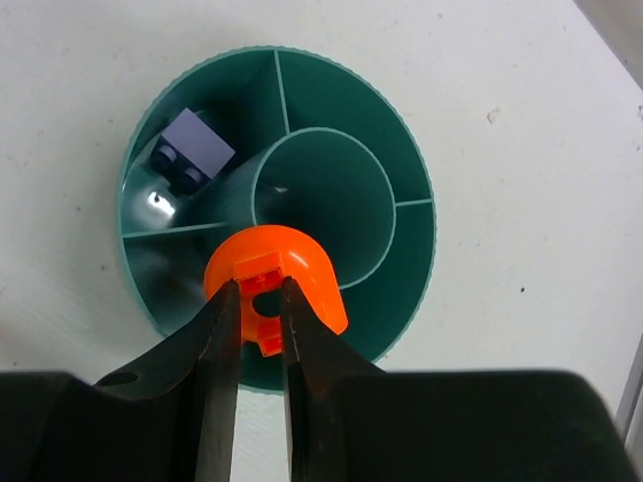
To line up with the gripper, the round teal plastic bowl at [350, 91] must be moved to the left in this image.
Which way the round teal plastic bowl at [350, 91] moves to reach the lilac studded brick at [193, 148], left or right in the image: left.
camera-frame move from the central round cup at [322, 183] to the round teal plastic bowl at [350, 91]: 0.014 metres right, 0.045 metres up and 0.005 metres forward
